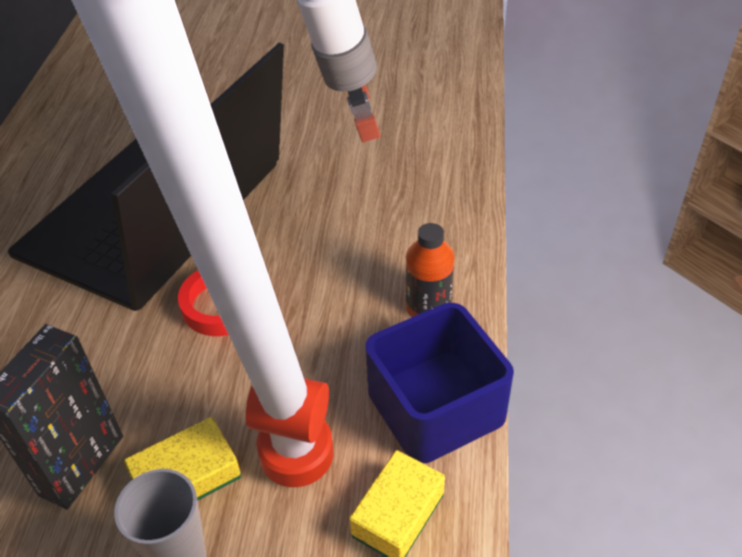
The box at (56, 416) closer than 100 centimeters to the lens? Answer in JSON. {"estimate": true}
Please determine how far apart the box at (56, 416) and the point at (85, 376) are. Measure in cm. Answer in JSON. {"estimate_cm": 4.8}
Distance of the laptop at (141, 207) from the lens (cm)? Answer in JSON. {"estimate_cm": 92.9}
What's the distance from my viewpoint to the cup at (160, 515) (cm)? Answer in JSON. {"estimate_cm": 79.8}
